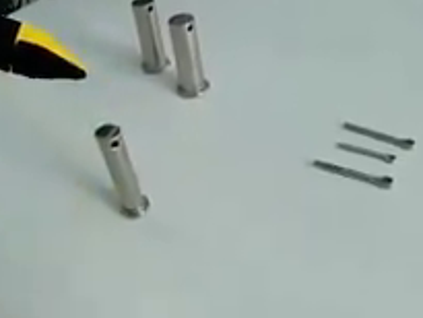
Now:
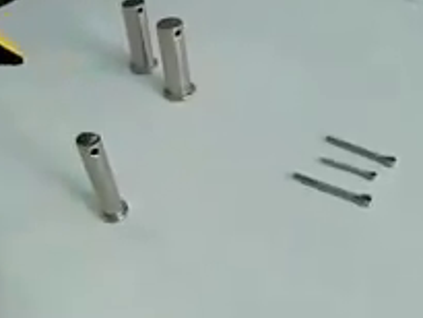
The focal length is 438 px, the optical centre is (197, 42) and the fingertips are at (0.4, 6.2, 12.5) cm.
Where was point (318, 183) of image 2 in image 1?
[337, 168]
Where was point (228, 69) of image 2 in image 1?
[238, 65]
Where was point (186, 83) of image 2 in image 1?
[200, 79]
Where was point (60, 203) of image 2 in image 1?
[79, 200]
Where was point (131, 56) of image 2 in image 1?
[142, 56]
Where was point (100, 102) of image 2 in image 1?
[114, 102]
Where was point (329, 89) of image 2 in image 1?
[338, 80]
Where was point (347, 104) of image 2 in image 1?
[357, 93]
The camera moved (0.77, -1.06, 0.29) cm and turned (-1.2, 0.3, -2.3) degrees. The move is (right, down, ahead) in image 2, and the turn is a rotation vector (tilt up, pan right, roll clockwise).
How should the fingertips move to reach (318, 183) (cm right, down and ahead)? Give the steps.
Match in image 1: (337, 168)
Lens distortion: large, but it has little effect on this depth
Without the rotation = (337, 168) rotated by (1.2, -0.3, 2.3) degrees = (329, 163)
Parallax in y = 163 - 183 = -20 px
Pixels from centre = 163 - 42 = 121 px
Depth = (focal length * move down - pixels from centre * move ahead) / parallax = (438 * (-1.06) - 121 * 0.29) / (-20) = (-464.28 - 35.09) / (-20) = -499.37 / (-20) = 25.0 cm
Right of the camera: about 7.3 cm
Down from the camera: about 8.5 cm
Offset = (right, down, depth) - fingertips = (7.3, 8.5, 25.0) - (0.4, 6.2, 12.5) = (6.9, 2.3, 12.5) cm
Between the fingers? no
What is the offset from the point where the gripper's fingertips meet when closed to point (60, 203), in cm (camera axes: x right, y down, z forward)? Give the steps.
Match in image 1: (79, 200)
Lens distortion: too large to triangulate
Depth by eye: about 25.9 cm
Right of the camera: about -8.8 cm
Down from the camera: about 10.3 cm
Offset = (right, down, depth) - fingertips = (-8.8, 10.3, 25.9) - (0.4, 6.2, 12.5) = (-9.2, 4.1, 13.4) cm
Between the fingers? no
